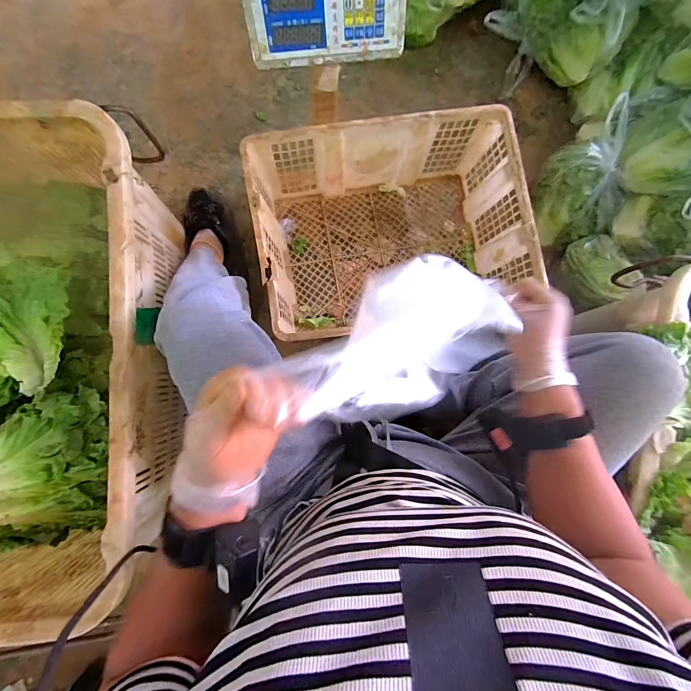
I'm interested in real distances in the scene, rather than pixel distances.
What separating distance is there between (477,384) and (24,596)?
69.6 centimetres

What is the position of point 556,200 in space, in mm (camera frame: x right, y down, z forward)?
(460, -316, 717)

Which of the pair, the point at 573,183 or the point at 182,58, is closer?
the point at 573,183

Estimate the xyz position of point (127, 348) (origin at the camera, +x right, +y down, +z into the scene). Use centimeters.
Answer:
(-27.5, 0.5, 41.3)

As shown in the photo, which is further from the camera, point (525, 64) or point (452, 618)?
point (525, 64)

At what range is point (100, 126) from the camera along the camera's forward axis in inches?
17.15

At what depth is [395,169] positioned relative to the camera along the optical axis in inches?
26.64

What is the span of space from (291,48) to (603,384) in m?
0.66

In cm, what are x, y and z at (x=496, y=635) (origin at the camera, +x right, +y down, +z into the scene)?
(8.1, 15.6, 17.6)

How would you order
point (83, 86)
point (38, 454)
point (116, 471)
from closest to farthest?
point (116, 471) → point (38, 454) → point (83, 86)

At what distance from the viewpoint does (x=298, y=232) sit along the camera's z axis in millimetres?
693

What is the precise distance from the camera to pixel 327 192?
2.267 ft

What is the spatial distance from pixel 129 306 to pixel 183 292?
7.7 cm

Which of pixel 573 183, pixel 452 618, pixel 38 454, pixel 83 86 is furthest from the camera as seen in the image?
pixel 83 86

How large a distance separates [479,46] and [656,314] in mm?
840

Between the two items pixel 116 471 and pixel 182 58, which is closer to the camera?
pixel 116 471

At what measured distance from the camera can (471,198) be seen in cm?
69.6

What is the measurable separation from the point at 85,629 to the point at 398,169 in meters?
0.85

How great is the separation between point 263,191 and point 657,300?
25.81 inches

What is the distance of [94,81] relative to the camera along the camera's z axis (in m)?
0.80

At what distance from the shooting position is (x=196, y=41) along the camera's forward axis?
815mm

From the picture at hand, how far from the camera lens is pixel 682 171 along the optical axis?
0.59 m

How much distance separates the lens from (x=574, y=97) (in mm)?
805
